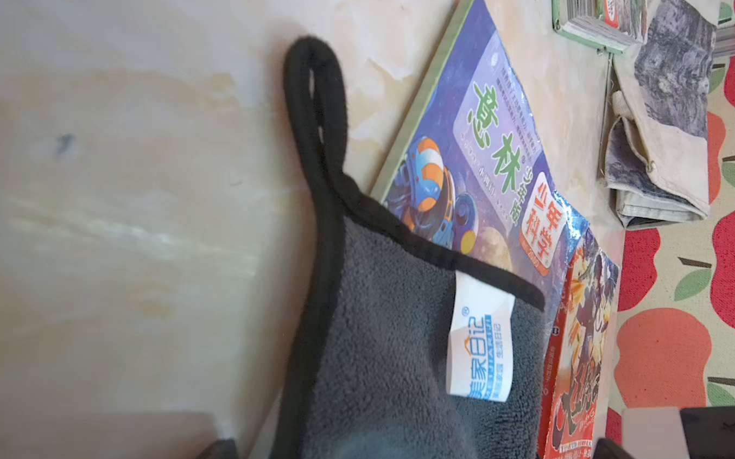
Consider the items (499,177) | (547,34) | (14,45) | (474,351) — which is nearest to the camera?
(14,45)

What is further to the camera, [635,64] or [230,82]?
[635,64]

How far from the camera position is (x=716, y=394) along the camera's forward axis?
1.572ft

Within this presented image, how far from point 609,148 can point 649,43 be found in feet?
0.544

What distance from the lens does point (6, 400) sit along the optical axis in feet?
0.245

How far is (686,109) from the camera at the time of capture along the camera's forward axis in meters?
0.436

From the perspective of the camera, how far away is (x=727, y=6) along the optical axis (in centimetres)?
54.1

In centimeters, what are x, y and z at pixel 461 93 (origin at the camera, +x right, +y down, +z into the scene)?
(4.2, -5.6, 15.9)

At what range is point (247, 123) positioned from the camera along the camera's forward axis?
10.5 centimetres

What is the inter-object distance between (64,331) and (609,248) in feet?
1.833

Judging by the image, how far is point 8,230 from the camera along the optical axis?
75 millimetres

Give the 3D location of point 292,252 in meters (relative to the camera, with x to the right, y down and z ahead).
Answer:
(-0.022, 0.007, 0.115)

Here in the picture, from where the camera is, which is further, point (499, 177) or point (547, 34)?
point (547, 34)

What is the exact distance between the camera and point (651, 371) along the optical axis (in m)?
0.543

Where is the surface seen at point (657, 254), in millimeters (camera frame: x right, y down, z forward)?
(513, 41, 579)

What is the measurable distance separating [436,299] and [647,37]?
52.0 centimetres

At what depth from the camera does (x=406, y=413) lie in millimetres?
109

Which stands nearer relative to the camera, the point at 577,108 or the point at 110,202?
the point at 110,202

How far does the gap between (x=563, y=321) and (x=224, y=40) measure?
0.291 metres

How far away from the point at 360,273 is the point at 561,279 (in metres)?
0.215

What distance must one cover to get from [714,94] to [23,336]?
0.882 meters

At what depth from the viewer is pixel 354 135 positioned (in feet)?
0.433

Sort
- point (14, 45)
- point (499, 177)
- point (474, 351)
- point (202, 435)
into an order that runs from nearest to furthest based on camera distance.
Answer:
point (14, 45), point (202, 435), point (474, 351), point (499, 177)
